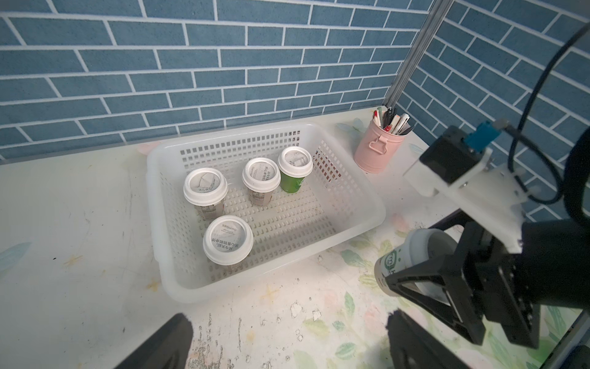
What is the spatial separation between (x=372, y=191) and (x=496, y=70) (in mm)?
543

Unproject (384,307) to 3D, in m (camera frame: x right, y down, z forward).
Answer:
(0.170, 0.183, 0.366)

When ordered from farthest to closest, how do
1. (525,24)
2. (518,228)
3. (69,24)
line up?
(525,24)
(69,24)
(518,228)

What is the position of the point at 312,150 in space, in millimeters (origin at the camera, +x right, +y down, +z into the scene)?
(55, -102, 490)

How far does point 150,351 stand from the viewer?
69mm

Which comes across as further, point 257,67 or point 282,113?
point 282,113

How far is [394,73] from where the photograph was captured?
75.0cm

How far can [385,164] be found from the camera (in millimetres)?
550

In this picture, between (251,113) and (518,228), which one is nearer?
(518,228)

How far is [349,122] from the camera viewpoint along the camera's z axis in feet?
2.240

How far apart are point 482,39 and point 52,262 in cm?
105.3

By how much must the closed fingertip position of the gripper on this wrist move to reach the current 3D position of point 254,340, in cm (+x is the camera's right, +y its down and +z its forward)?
(-5.1, 15.0, 21.2)

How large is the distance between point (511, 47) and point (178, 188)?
84.5cm

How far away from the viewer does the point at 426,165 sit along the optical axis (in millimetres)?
169

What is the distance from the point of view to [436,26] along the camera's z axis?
0.636 meters

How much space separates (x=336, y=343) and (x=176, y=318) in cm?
31.5

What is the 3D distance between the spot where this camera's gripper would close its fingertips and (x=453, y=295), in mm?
153

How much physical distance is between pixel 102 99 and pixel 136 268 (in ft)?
1.131

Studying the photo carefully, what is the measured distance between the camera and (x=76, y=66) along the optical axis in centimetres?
37.8

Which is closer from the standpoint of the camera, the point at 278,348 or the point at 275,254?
the point at 278,348

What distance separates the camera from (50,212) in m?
0.366

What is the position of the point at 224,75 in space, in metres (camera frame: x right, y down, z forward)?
(-0.156, -0.273, 0.496)

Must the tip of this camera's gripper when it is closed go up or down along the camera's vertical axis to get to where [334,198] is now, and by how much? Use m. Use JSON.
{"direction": "up", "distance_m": 0.046}

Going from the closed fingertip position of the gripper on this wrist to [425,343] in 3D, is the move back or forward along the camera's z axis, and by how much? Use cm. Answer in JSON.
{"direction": "back", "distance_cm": 2.6}

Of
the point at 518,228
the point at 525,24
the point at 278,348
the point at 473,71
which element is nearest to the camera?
the point at 518,228

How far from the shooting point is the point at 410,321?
0.081 meters

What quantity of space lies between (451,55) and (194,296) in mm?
884
